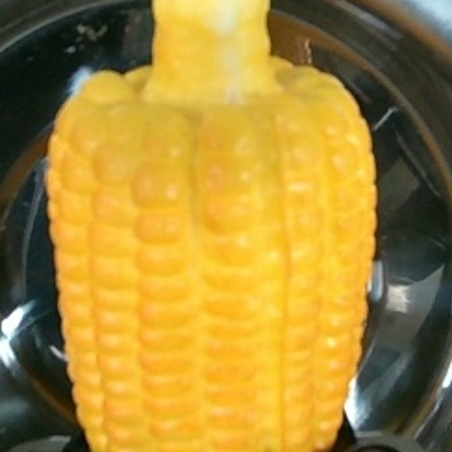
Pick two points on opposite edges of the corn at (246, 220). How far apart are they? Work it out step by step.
Real span ≈ 4.9 cm
Opposite edges: (50, 220), (375, 220)
Apparent span = 375 − 50 = 325 px
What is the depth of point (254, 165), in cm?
9.8
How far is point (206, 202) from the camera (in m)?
0.10
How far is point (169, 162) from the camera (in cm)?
9.8
